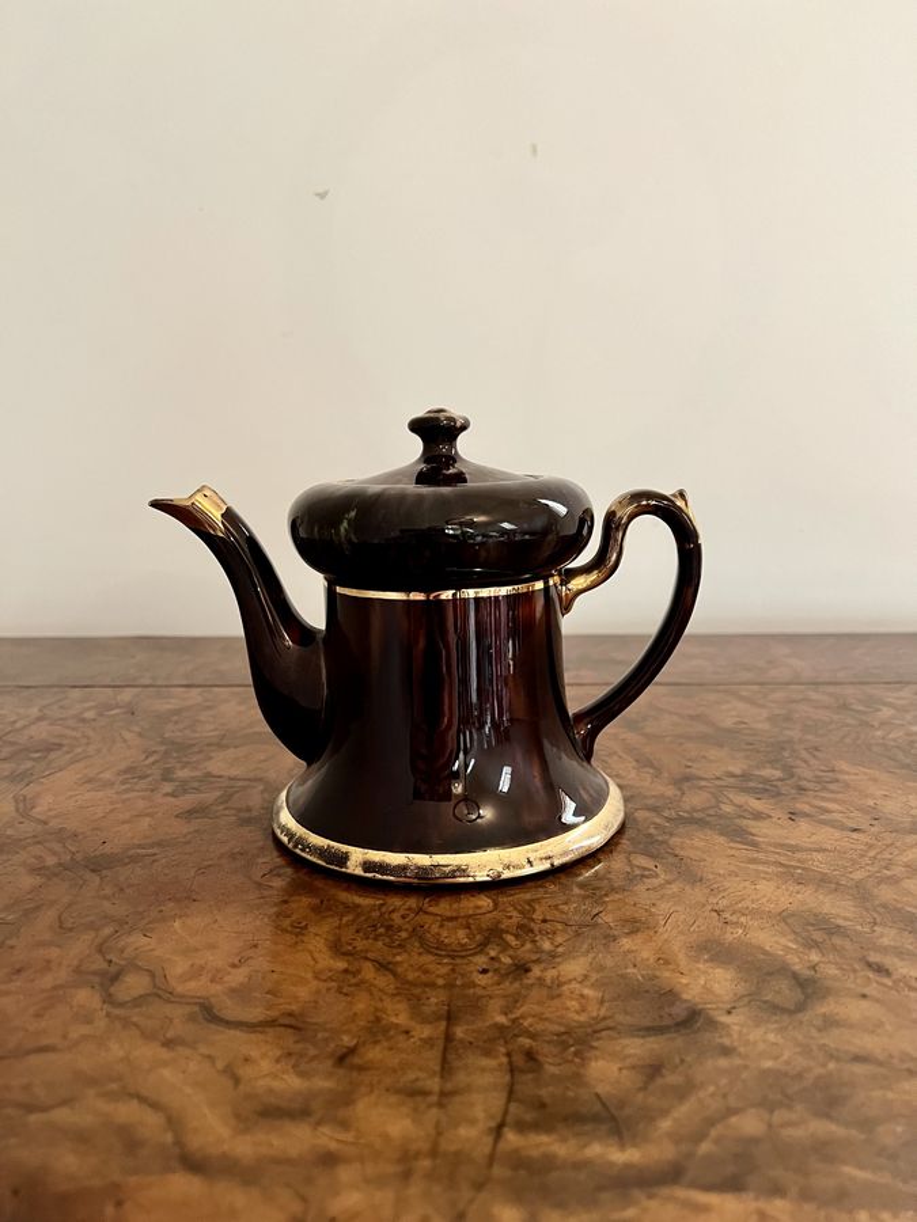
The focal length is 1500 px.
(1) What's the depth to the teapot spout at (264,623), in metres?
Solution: 0.578 m.
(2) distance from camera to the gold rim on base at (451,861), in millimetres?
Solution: 515 mm.
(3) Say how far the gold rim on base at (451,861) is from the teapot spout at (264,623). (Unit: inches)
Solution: 4.9 in.
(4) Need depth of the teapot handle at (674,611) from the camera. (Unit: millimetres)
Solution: 577 mm.
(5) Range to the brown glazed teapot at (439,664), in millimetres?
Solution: 523 mm.
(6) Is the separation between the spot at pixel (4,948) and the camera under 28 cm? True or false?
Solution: False.
